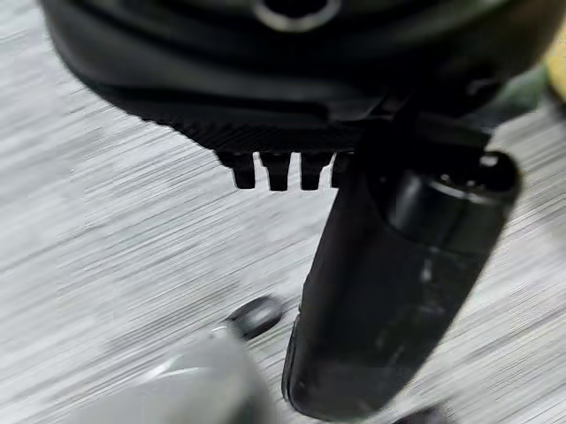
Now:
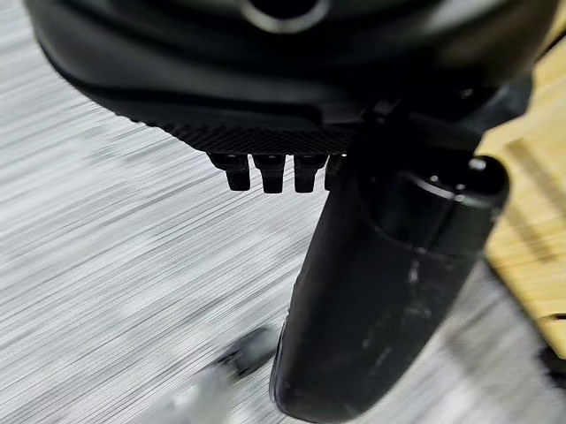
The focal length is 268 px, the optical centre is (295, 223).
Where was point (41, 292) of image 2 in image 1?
[201, 218]
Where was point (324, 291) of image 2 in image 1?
on the gripper
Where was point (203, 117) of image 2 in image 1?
on the gripper
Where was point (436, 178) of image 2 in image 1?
on the gripper
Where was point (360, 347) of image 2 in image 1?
on the gripper
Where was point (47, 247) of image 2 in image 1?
[204, 179]
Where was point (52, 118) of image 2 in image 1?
hidden
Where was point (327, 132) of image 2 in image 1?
on the gripper
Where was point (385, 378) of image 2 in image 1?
on the gripper
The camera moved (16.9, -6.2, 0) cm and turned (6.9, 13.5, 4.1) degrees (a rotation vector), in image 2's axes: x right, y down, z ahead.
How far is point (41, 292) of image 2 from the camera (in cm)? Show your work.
Match in image 1: (201, 218)
Lens distortion: small
With the camera's turn undone = (201, 218) rotated by (-6.9, -13.5, -4.1) degrees = (122, 262)
Parallax in x = 122 - 41 = 81 px
Pixels from centre = 122 - 295 = -173 px
Depth = (focal length * move right - pixels from centre * move ahead) / parallax = (268 * 16.9 - (-173) * 0) / 81 = (4529.2 - 0) / 81 = 4529.2 / 81 = 55.9 cm
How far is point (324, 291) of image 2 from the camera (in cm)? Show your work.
Match in image 1: it moves with the camera, so can't triangulate
Depth by eye: about 6.8 cm
